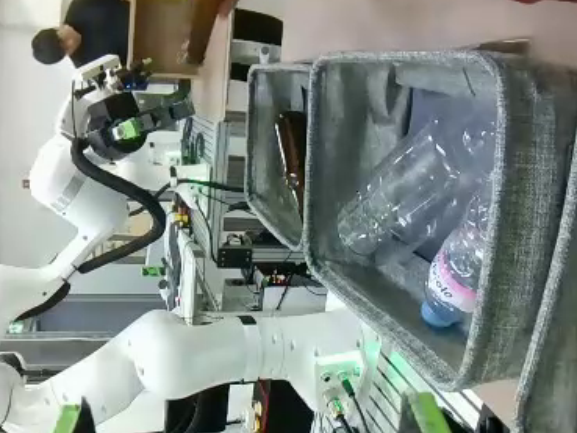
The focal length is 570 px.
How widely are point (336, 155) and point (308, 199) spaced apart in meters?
0.054

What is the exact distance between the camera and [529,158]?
0.310 meters

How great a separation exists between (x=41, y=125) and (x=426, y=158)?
16.735ft

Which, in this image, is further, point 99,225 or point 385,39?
point 99,225

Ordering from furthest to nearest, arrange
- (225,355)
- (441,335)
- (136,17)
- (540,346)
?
(136,17) → (225,355) → (441,335) → (540,346)

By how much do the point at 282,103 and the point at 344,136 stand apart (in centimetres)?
32.4

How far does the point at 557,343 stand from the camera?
0.286 metres

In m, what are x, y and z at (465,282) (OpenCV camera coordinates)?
(0.126, 0.045, 0.388)

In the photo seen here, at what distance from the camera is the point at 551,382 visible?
290 millimetres

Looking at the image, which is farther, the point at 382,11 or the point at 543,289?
the point at 382,11

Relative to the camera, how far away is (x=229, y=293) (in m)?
2.709

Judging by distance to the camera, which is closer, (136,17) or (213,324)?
(213,324)

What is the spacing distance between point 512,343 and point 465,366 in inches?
1.41

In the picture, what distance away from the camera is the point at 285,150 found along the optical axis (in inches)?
32.15

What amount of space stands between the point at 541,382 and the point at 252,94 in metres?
0.681

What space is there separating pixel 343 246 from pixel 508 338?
0.901ft

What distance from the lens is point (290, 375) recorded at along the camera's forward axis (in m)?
0.941

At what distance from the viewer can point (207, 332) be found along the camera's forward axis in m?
0.907

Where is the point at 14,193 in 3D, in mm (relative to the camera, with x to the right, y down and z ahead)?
(-2536, -252, 4849)

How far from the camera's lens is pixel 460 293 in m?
0.397

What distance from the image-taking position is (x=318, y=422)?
3.487ft

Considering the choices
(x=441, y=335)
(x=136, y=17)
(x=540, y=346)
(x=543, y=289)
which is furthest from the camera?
(x=136, y=17)

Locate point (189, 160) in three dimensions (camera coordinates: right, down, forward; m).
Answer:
(-0.432, -0.252, 2.472)
